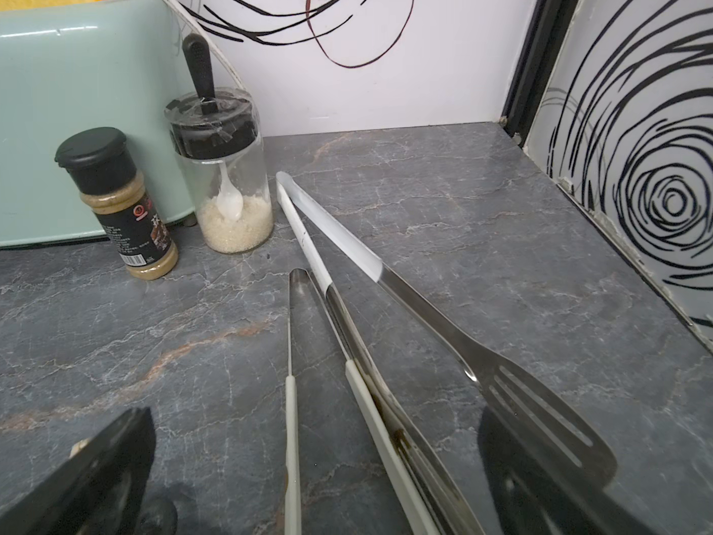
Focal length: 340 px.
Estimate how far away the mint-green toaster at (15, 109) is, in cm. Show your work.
True span ~ 15.7 cm
Endpoints: (6, 12), (29, 244)
Apparent span = sqrt((29 - 6)**2 + (244 - 12)**2) = 233 px
Depth = focal length * true span / apparent span = 340 * 15.7 / 233 = 22.9 cm
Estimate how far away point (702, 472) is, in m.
0.164
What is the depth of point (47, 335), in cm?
23.8
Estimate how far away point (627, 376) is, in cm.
19.9
